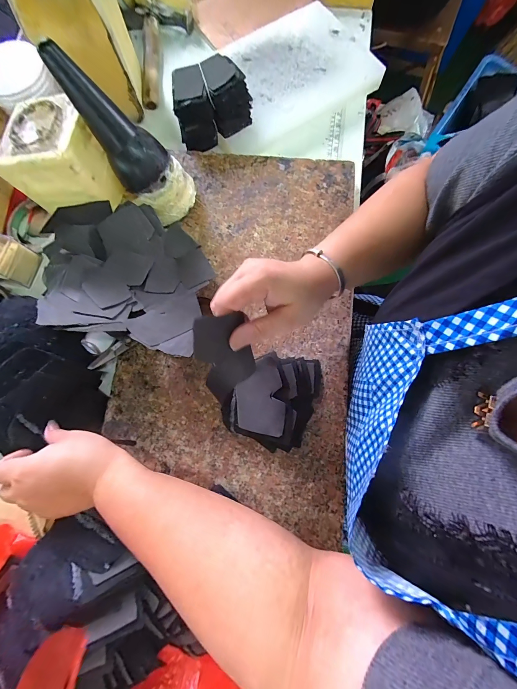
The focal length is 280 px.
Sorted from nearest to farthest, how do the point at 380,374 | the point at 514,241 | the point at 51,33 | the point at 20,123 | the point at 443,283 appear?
the point at 514,241 < the point at 443,283 < the point at 380,374 < the point at 20,123 < the point at 51,33

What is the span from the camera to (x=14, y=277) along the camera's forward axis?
38.9cm

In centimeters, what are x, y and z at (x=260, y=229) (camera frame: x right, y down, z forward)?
(0.2, -16.5, 39.7)

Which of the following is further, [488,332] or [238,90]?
[238,90]

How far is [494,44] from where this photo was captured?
4.051 ft

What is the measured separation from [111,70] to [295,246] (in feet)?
1.213

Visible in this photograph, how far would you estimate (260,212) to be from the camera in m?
0.402

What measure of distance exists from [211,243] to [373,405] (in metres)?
0.303

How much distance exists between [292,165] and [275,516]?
0.480 m

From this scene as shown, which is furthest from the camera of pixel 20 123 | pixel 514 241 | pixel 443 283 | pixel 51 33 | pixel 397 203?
pixel 51 33

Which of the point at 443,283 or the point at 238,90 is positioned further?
the point at 238,90

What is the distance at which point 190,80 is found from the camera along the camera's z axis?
0.382 metres

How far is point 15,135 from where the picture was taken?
313 mm

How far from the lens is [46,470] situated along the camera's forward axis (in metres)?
0.247

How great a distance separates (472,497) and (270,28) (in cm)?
70.9

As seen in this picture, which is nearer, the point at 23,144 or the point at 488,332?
the point at 488,332

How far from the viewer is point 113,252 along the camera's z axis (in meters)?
0.355

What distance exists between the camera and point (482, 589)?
141 mm

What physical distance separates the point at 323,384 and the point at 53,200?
0.425 meters

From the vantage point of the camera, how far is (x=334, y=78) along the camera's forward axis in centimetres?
45.3

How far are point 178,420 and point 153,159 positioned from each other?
1.032ft

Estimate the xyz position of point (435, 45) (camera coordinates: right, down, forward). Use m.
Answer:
(0.535, -0.905, 0.835)

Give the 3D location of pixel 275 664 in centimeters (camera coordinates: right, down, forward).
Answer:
(1.1, 20.3, 17.5)
